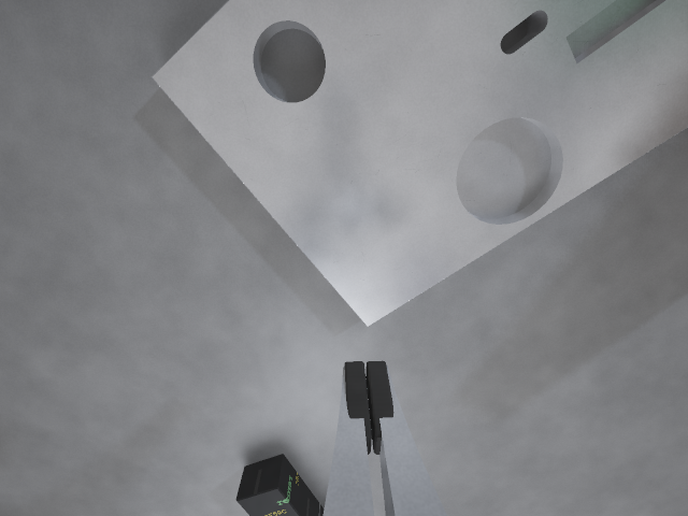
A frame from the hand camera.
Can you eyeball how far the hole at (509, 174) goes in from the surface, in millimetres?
10

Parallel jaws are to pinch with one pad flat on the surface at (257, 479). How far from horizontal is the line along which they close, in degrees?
0

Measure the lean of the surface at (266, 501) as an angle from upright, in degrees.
90

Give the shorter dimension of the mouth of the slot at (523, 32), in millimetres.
8

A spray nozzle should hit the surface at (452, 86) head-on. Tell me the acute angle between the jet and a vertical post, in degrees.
0

